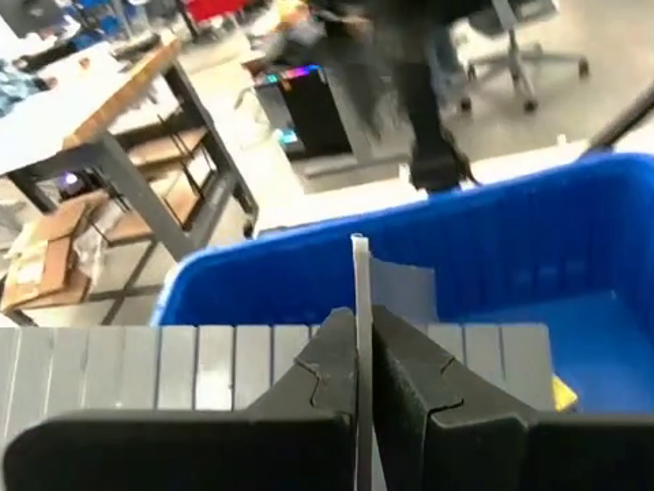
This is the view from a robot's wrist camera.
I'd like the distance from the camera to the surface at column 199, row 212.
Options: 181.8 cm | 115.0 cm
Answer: 181.8 cm
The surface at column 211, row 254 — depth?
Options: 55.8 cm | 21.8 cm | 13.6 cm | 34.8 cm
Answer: 55.8 cm
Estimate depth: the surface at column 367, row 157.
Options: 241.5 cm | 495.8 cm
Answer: 241.5 cm
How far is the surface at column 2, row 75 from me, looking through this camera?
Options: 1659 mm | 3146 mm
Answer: 1659 mm
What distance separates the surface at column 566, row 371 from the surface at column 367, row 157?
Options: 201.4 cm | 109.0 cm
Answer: 201.4 cm
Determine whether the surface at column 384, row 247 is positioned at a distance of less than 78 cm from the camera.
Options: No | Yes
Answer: Yes
